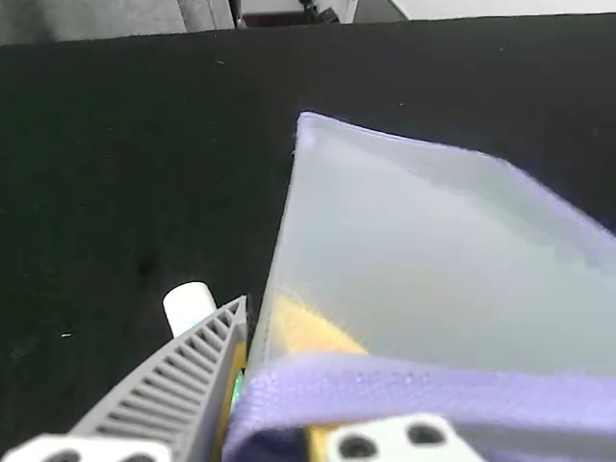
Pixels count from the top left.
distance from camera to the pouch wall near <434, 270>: 0.210 m
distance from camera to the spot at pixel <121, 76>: 0.301 m
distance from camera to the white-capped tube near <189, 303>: 0.183 m
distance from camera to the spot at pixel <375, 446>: 0.072 m
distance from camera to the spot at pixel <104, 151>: 0.259 m
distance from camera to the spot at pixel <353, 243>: 0.214 m
